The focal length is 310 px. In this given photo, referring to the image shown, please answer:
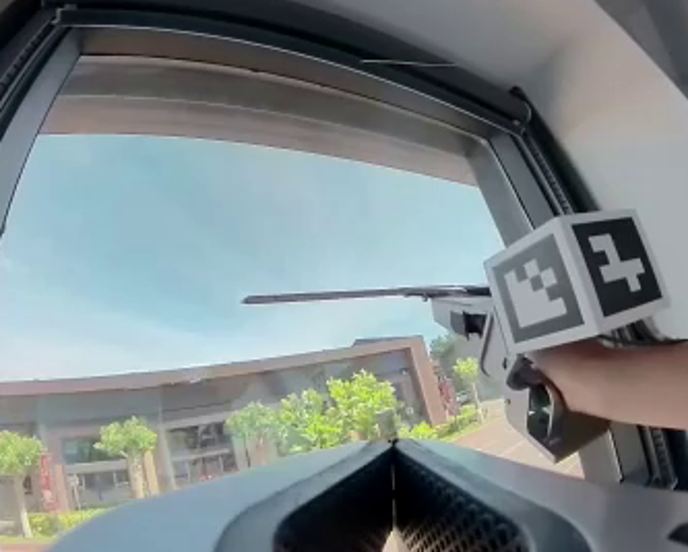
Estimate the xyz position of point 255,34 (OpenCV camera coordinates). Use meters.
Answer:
(-0.116, -0.294, 0.328)

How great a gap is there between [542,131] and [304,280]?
1.894ft

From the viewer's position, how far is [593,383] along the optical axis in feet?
0.488

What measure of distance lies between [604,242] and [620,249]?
1.2 cm

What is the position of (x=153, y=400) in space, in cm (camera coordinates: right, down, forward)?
(-22.3, 13.9, 32.3)

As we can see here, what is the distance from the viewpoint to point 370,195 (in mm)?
520

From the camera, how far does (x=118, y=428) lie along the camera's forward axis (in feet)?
0.986

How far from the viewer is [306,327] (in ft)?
1.360

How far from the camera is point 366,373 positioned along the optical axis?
42.3 centimetres

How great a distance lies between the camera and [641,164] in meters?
0.390

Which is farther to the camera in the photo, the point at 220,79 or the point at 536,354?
the point at 220,79

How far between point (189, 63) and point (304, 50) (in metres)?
0.172

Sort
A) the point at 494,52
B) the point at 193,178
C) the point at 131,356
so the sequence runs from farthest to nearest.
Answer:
the point at 494,52 → the point at 193,178 → the point at 131,356

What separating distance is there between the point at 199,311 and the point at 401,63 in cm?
44.6

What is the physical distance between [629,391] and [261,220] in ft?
1.434

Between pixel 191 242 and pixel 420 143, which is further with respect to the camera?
pixel 420 143

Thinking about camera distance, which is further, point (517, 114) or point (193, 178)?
point (517, 114)

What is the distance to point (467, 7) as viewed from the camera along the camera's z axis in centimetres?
42.6

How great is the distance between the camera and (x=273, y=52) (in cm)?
38.6

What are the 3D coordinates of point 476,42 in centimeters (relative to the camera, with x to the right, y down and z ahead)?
(24.2, -46.2, 49.5)

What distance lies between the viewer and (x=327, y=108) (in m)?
0.509

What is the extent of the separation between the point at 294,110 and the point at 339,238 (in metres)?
0.231

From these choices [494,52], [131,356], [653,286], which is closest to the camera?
[653,286]
